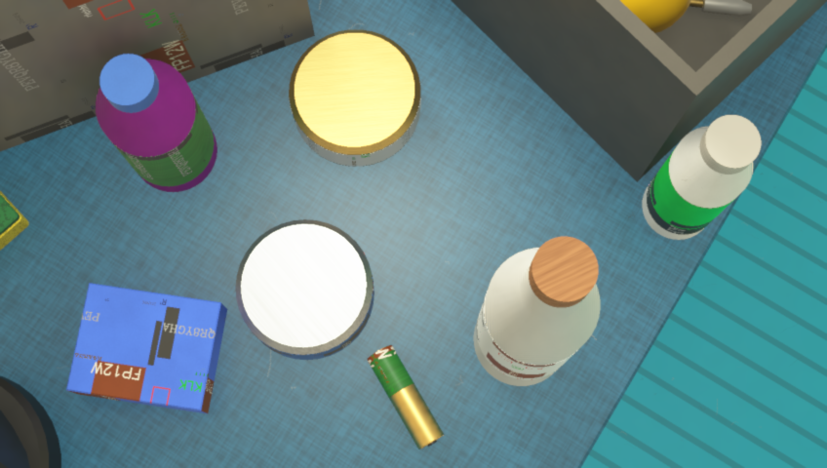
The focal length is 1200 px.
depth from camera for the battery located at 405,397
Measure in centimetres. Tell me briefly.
Around 73.9 cm.
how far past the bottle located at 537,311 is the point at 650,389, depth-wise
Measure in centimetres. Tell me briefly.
by 94.6 cm
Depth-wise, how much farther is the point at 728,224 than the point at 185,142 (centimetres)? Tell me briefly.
About 85.6 cm.
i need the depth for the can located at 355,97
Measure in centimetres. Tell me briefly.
The depth is 76.5 cm.
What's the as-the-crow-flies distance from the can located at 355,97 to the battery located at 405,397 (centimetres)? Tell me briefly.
~19.2 cm
